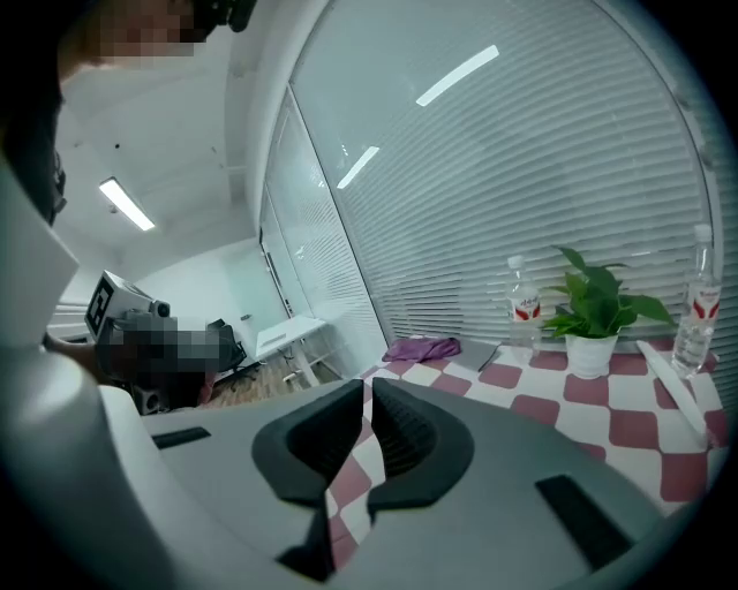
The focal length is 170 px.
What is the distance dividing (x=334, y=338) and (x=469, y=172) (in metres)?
1.42

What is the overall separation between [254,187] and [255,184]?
12.5cm

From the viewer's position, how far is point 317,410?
0.217 feet

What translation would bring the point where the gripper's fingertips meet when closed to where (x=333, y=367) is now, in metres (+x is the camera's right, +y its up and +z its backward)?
(-0.376, -0.799, -1.767)

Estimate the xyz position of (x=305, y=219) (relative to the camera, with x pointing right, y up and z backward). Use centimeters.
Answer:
(-42.1, 49.3, -108.7)

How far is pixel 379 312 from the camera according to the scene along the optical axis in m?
0.83

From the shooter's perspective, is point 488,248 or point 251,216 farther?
point 251,216

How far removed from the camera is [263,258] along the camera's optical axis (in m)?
2.96

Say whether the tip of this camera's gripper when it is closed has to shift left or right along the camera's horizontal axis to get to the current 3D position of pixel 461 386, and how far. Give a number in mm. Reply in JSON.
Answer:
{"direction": "right", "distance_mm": 210}

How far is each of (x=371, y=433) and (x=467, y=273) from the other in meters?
0.45

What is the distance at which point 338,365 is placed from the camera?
170.8cm

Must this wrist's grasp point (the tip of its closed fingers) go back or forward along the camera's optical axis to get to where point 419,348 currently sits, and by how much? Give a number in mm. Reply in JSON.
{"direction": "forward", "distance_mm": 395}

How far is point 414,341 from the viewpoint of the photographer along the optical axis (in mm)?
548

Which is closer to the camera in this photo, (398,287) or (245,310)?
(398,287)

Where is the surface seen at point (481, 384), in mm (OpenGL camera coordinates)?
(238, -192, -300)

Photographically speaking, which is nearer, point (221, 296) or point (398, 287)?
point (398, 287)

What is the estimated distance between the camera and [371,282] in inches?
31.30

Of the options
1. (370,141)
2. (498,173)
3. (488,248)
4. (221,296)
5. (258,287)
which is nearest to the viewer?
(498,173)

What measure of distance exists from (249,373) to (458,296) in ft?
10.14

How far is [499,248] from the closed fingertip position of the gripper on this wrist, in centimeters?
43.7

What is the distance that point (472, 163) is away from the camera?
320 mm

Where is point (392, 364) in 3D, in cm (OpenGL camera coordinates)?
(7.8, -22.4, -51.2)

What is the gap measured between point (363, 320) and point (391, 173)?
2.358 ft

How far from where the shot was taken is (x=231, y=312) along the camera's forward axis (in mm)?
2470

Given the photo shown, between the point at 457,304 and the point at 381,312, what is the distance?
1.286ft

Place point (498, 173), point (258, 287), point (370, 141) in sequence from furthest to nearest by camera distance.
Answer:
point (258, 287) > point (370, 141) > point (498, 173)

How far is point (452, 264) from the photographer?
0.47 meters
